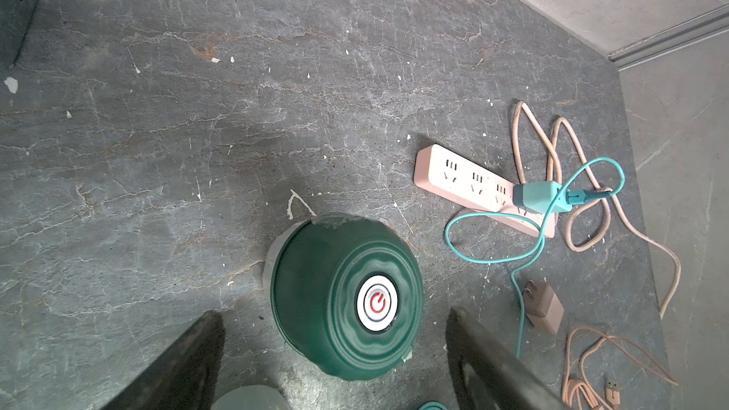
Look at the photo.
remaining fingertip advance to the pink power strip in centimetres?
Answer:
20.7 cm
remaining fingertip advance to the dark green grinder in centimetres?
Answer:
3.7 cm
The pink power strip on the left side of the tool? Reply YES or NO.
Answer:
NO
Relative to my fingertips, how far to the side is the dark green grinder in centimetres?
Answer:
right 0.4 cm
